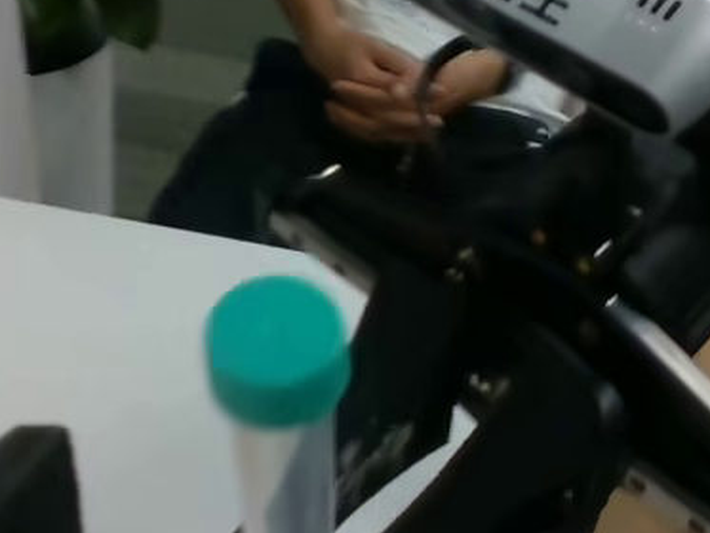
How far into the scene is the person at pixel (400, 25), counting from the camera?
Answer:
About 47.2 inches.
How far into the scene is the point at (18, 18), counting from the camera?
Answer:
About 42.7 inches.
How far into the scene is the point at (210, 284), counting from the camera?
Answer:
About 27.8 inches.
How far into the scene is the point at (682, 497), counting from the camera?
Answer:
About 9.6 inches.
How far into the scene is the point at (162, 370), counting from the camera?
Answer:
About 25.2 inches.
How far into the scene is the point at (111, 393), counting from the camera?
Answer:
About 24.5 inches.
